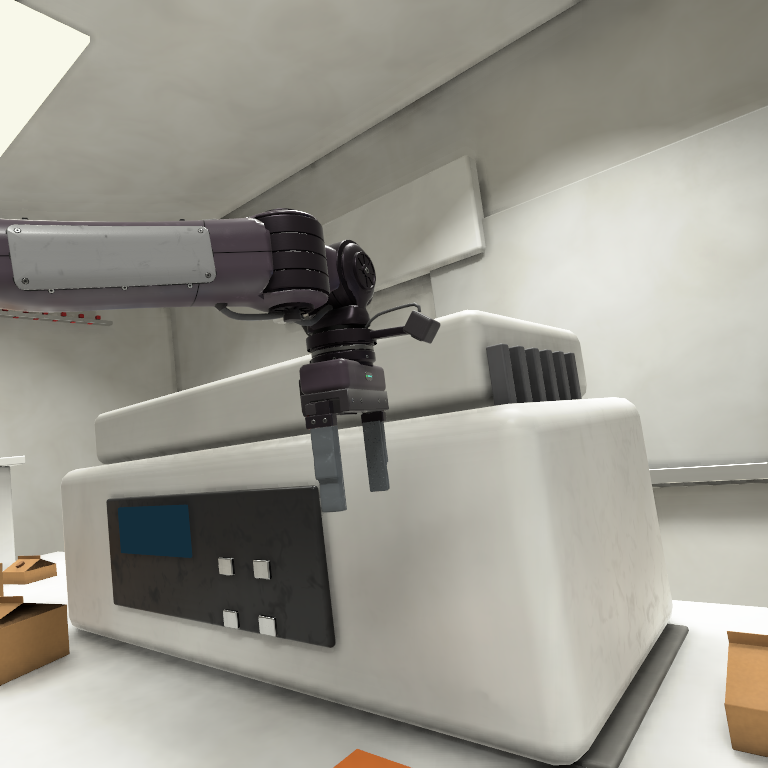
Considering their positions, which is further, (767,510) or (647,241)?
(647,241)

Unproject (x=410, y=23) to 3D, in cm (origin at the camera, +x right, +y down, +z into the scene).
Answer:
(12.1, -165.1, 246.5)

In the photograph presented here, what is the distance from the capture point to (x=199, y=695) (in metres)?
0.927

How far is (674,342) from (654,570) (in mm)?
1520

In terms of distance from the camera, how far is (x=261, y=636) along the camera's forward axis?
35.76 inches

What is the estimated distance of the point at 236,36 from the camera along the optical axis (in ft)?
7.914

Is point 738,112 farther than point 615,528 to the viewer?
Yes

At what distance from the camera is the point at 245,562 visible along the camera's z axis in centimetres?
91.6

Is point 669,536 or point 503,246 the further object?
point 503,246

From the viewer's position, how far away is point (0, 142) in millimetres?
2904

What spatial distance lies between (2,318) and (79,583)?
3.110m

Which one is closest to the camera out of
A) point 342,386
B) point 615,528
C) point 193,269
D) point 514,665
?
point 193,269

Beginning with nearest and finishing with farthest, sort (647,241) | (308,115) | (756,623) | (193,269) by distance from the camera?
1. (193,269)
2. (756,623)
3. (647,241)
4. (308,115)

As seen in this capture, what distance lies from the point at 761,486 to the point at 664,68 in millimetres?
1734

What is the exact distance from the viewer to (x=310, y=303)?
18.29 inches

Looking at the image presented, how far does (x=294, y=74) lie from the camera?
2.703 metres

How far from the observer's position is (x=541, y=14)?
2.511 m

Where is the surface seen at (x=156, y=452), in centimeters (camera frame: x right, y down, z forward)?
(-52.3, 15.7, 123.6)

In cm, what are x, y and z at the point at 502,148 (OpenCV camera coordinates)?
(59.5, -118.3, 270.3)

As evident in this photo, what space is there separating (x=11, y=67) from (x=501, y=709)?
3.087 meters

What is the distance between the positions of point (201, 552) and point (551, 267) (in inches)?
80.09

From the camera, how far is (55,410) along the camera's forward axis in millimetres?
3843

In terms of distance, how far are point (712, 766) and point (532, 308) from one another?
2.125m
